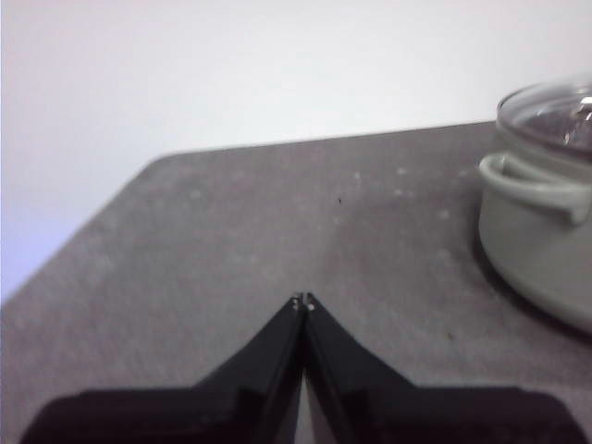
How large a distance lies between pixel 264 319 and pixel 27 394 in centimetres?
18.0

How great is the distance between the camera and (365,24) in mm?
700

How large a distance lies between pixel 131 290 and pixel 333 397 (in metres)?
0.38

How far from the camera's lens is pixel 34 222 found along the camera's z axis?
2.786 feet

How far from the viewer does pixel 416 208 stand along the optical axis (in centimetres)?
50.2

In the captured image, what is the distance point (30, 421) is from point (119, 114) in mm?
605

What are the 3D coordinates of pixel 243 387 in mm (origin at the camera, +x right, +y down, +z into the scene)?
(-11, 31, 79)

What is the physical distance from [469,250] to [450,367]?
0.16 metres

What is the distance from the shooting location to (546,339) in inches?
11.82

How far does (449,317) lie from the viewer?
0.33m

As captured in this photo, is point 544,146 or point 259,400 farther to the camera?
point 544,146

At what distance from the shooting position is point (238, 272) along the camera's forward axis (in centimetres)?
42.0

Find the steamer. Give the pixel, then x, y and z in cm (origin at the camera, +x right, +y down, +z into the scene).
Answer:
[536, 240], at (15.8, 1.3, 28.5)

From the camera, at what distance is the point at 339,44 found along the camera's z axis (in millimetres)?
715

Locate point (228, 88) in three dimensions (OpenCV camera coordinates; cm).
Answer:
(-13.2, -23.9, 75.1)

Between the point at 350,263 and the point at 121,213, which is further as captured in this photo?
the point at 121,213

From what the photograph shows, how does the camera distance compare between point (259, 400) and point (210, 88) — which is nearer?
point (259, 400)

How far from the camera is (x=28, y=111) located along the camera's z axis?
0.76m
